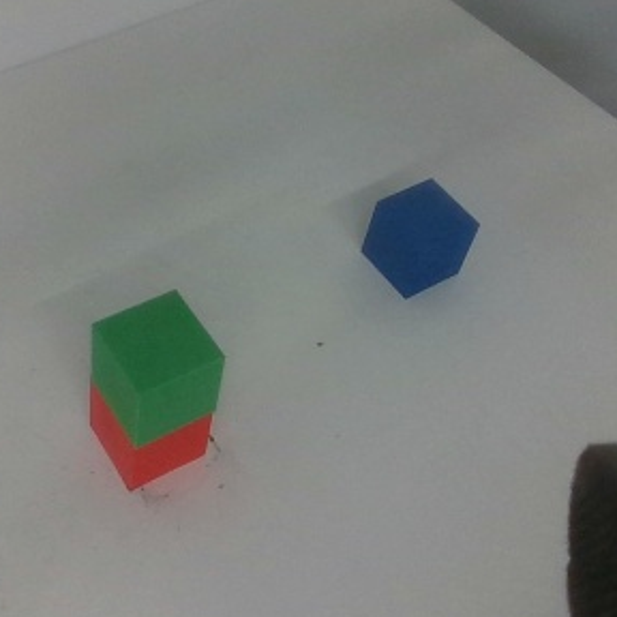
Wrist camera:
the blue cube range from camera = 627mm.
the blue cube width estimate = 70mm.
